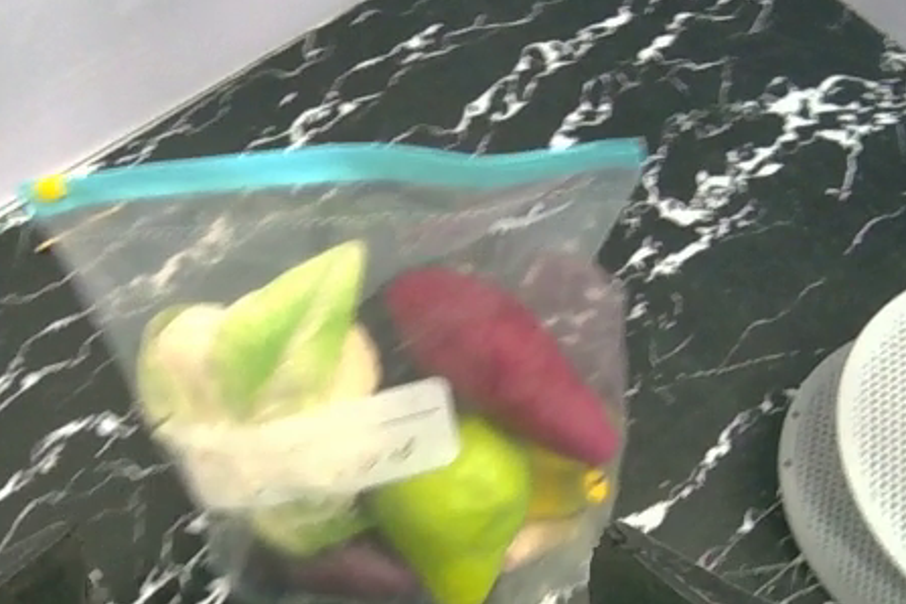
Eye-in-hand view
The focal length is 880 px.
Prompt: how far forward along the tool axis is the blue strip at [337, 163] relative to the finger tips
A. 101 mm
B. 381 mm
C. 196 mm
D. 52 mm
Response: C. 196 mm

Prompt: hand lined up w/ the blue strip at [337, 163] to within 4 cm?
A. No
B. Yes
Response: A. No

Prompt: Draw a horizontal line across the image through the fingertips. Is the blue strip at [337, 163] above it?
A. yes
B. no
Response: A. yes

